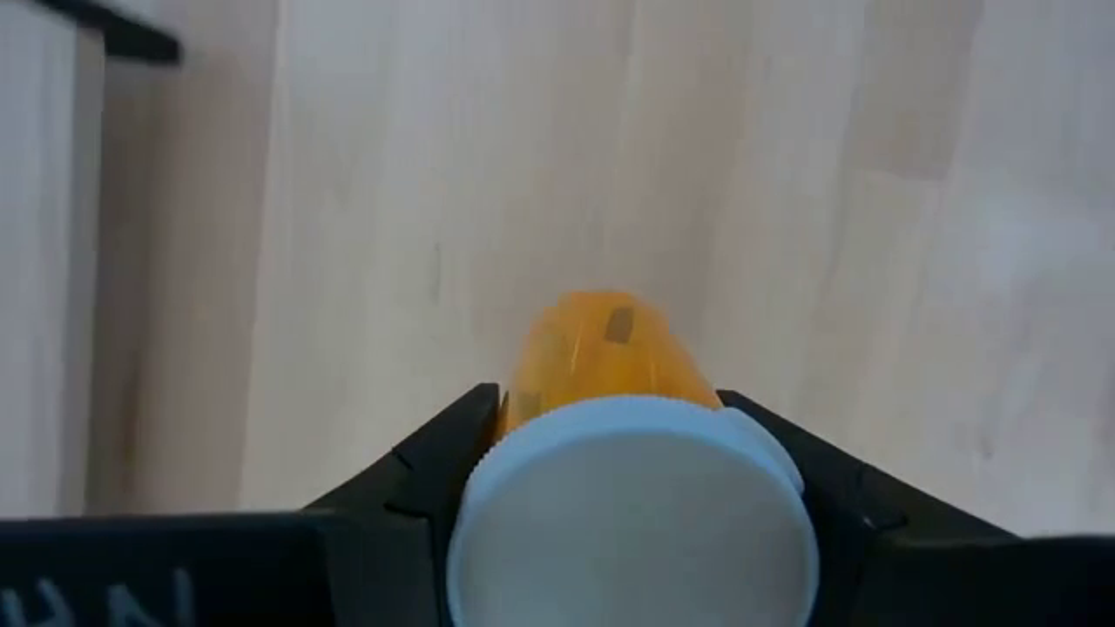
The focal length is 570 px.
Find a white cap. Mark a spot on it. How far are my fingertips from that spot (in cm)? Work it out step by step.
Where the fingertips would meet: pixel (614, 417), depth ≈ 11.0 cm
White cap: pixel (633, 519), depth ≈ 6.1 cm
Ahead = object depth - fingertip depth = 6.1 - 11.0 = -4.9 cm
Right of the fingertips ≈ -0.2 cm
Down from the fingertips ≈ 0.3 cm
Straight-line distance = √(ahead² + right² + down²) = √((-4.9)² + (-0.2)² + 0.3²) = 4.9 cm
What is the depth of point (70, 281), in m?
0.19
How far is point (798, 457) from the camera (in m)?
0.08
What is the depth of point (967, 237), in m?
0.24
